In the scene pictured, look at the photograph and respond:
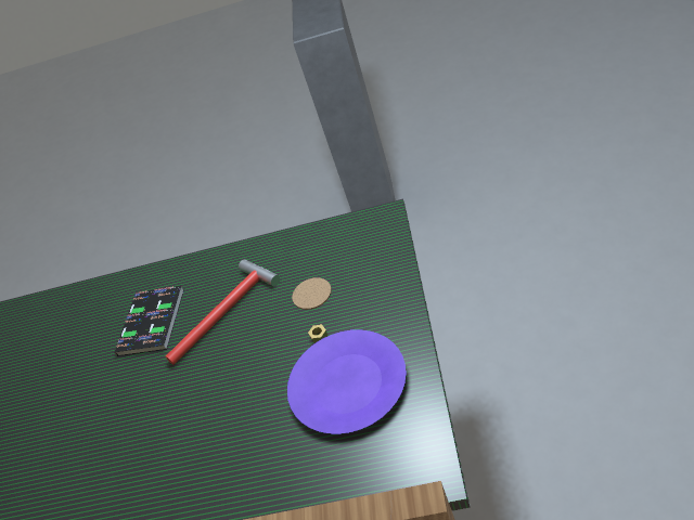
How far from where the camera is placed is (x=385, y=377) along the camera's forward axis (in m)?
1.203

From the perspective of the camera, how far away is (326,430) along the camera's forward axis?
1145 mm

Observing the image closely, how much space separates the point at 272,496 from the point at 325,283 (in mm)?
474

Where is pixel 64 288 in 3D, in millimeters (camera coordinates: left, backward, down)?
(708, -1656, 72)

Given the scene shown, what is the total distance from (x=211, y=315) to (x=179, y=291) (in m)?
0.142

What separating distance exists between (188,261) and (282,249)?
244 mm

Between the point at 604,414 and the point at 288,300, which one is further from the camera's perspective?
the point at 604,414

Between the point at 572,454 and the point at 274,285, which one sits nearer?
the point at 274,285

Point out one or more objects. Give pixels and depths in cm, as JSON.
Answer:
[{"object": "plate", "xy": [346, 381], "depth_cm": 122.3}, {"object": "coaster", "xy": [311, 294], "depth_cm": 140.7}, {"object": "book", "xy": [150, 321], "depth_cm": 146.5}, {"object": "hammer", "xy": [223, 307], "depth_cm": 142.4}]

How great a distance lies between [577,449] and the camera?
77.57 inches

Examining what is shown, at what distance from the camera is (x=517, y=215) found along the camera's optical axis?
2724 millimetres

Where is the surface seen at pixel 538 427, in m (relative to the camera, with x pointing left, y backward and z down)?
(-0.594, -2.051, 0.520)

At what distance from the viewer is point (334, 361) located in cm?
126.4

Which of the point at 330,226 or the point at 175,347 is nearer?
the point at 175,347

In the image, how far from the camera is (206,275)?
60.88 inches

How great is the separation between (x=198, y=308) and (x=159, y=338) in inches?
4.32

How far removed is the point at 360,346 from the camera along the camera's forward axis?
1266 millimetres

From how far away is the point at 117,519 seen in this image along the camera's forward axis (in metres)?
1.152
